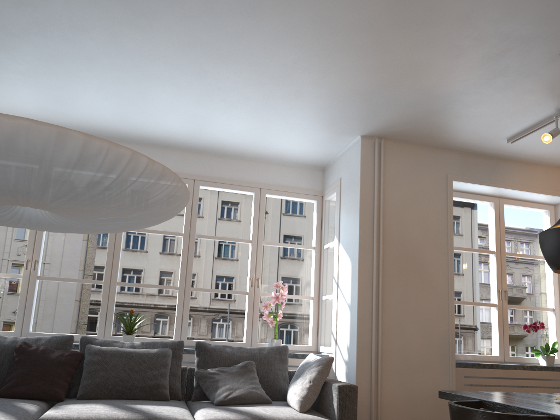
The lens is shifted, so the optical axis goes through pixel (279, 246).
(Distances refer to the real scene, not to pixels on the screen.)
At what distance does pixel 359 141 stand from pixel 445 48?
144cm

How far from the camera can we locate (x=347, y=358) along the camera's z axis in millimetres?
4211

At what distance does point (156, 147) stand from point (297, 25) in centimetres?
240

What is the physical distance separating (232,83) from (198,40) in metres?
0.55

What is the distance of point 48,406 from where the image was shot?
3.41 metres

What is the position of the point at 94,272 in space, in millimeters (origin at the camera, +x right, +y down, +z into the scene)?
(-22192, 3146, 57974)

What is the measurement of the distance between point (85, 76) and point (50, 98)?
0.57 meters

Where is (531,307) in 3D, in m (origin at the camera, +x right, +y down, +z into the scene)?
(2.54, 0.62, 4.88)

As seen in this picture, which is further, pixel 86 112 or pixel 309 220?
pixel 309 220

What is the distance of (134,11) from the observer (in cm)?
284

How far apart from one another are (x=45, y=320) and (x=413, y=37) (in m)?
60.0

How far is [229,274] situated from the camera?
58187mm

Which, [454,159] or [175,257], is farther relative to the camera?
[175,257]

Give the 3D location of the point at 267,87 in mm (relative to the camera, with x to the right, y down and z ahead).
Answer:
(-97, -1192, 3634)

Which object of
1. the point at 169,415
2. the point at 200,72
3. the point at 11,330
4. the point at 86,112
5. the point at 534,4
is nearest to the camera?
the point at 534,4

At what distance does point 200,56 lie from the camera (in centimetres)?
326

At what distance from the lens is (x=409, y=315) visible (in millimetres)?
4236

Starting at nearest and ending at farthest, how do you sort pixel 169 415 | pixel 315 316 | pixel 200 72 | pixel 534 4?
pixel 534 4 < pixel 169 415 < pixel 200 72 < pixel 315 316

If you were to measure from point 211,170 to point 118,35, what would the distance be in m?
1.99

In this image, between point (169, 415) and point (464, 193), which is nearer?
point (169, 415)

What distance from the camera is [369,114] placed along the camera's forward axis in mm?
3977

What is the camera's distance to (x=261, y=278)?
55.6 m

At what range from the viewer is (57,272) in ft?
185
